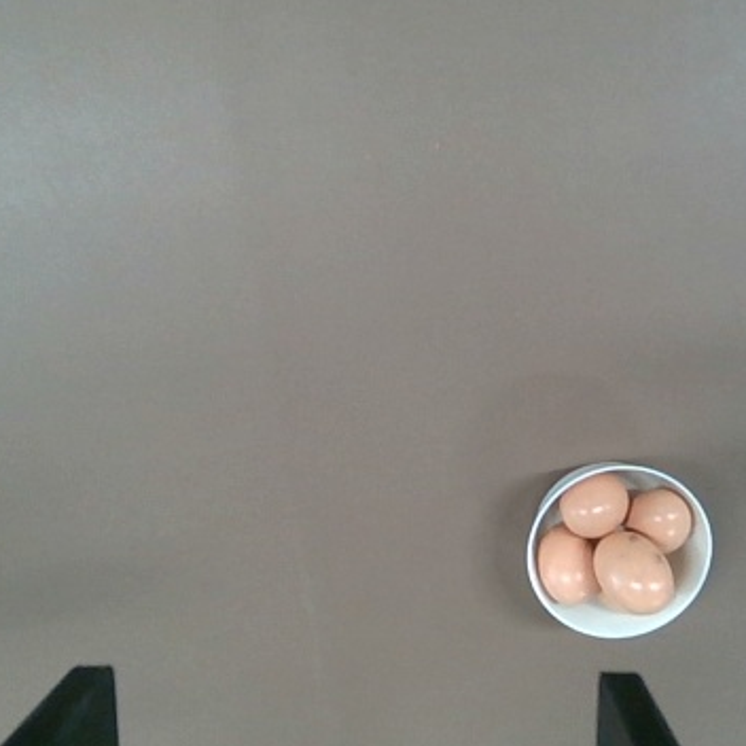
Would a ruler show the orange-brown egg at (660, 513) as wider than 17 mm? Yes
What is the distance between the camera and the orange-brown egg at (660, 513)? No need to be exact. Approx. 52 cm
